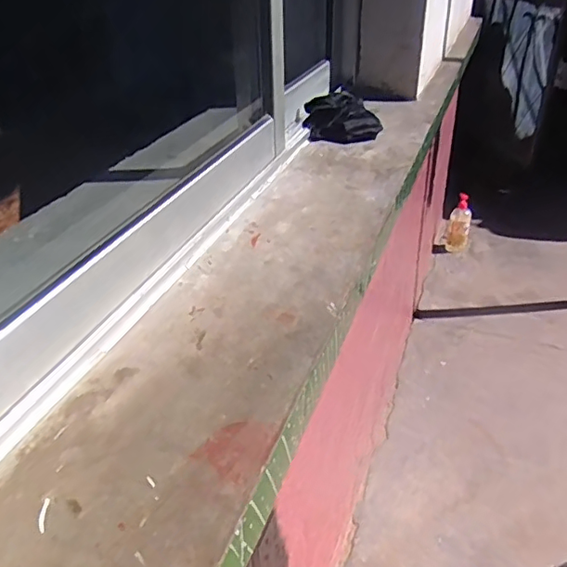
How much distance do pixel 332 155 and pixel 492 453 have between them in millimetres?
1066

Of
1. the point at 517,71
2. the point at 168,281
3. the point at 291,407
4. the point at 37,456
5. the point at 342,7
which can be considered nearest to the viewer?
the point at 37,456

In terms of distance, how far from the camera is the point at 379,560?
137.1cm

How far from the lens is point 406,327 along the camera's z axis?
203.0 centimetres

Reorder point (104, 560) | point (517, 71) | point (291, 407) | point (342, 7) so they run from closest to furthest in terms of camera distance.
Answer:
point (104, 560), point (291, 407), point (342, 7), point (517, 71)

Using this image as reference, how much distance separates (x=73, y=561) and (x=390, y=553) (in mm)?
1179

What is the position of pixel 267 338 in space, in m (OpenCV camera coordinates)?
(-0.016, 0.057, 0.589)

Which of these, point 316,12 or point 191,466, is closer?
point 191,466

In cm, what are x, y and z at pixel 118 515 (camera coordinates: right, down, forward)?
(-12.0, 16.8, 41.0)

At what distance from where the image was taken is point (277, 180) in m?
0.919

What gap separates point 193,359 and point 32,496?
0.188m

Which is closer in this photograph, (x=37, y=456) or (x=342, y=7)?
(x=37, y=456)

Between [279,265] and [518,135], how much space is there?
1.825 m

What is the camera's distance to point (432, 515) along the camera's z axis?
1477 millimetres

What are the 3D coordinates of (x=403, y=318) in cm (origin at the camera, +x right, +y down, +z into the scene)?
(42.7, 12.6, 200.8)

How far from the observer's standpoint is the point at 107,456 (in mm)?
453

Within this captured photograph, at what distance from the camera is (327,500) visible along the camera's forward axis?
146.6 centimetres

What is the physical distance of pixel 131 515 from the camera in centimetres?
41.1

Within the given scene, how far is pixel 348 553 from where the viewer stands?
54.18 inches

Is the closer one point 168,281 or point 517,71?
point 168,281

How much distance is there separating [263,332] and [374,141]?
607 millimetres

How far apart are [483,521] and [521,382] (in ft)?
1.862

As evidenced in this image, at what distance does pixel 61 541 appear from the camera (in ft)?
1.293
